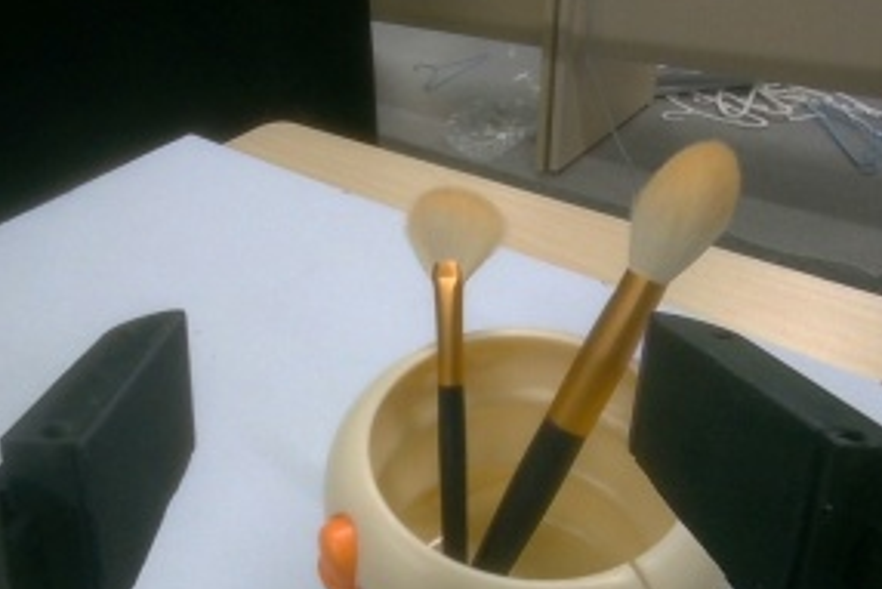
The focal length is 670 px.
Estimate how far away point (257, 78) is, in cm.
112.4
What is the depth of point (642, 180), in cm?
189.1
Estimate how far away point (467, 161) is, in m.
2.088
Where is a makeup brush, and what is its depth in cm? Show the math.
Location: (686, 205)
Edge pixels: (503, 495), (722, 145)
Span in the image = sqrt((722 - 503)**2 + (495 - 145)**2) = 413 px
True span ~ 11.1 cm
Distance from the camera = focal length * true span / span in the image = 670 * 11.1 / 413 = 18.0 cm
